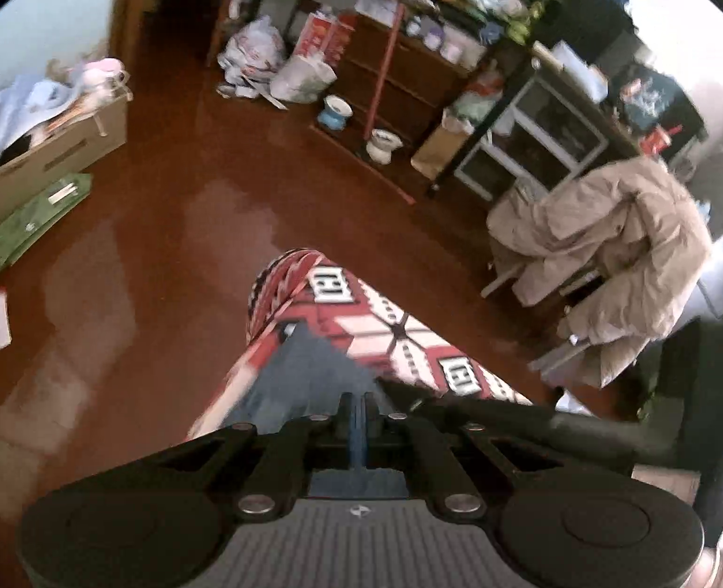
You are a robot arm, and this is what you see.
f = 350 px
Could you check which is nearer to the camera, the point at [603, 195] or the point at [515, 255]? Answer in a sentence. Measured from the camera, the closer of the point at [603, 195] and the point at [515, 255] is the point at [603, 195].
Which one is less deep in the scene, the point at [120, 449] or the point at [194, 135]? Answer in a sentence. Of the point at [120, 449] and the point at [194, 135], the one in front from the camera's view is the point at [120, 449].
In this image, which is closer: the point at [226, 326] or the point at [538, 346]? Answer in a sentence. Of the point at [226, 326] and the point at [538, 346], the camera is closer to the point at [226, 326].
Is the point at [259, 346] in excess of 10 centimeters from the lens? yep
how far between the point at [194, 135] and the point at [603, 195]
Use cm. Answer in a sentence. The actual distance between the point at [194, 135] and the point at [603, 195] is close to 123.2 centimeters.
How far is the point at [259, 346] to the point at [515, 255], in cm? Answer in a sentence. A straight line from the point at [259, 346] to the point at [515, 255] would be 99.7 centimeters long.
